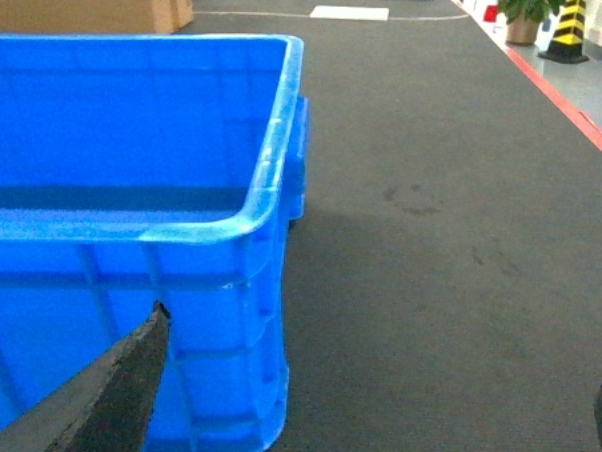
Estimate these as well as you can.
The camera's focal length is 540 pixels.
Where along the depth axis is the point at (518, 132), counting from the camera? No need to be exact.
I'd say 76 centimeters.
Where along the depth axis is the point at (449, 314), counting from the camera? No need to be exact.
I'd say 43 centimeters.
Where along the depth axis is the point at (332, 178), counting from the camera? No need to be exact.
I'd say 64 centimeters.
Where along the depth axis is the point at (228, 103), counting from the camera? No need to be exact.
I'd say 52 centimeters.
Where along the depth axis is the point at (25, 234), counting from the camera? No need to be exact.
I'd say 22 centimeters.
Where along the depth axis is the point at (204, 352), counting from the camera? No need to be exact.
I'd say 27 centimeters.
